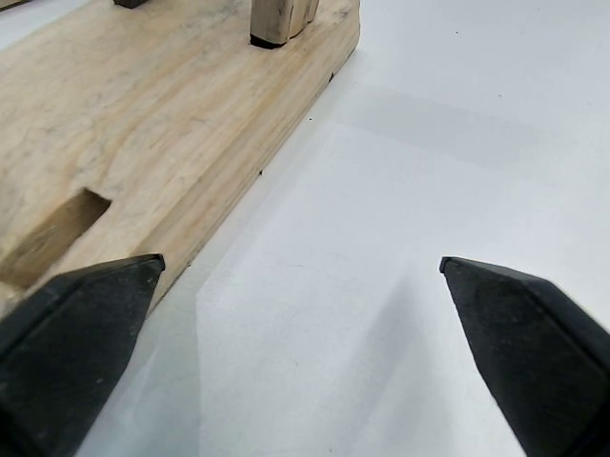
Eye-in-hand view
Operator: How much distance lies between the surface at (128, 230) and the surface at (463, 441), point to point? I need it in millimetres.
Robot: 125 millimeters
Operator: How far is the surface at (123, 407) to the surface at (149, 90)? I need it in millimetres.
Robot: 128 millimeters
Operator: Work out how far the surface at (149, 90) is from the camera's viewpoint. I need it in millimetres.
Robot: 131 millimeters
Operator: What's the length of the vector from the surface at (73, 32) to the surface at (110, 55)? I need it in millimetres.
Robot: 41 millimeters
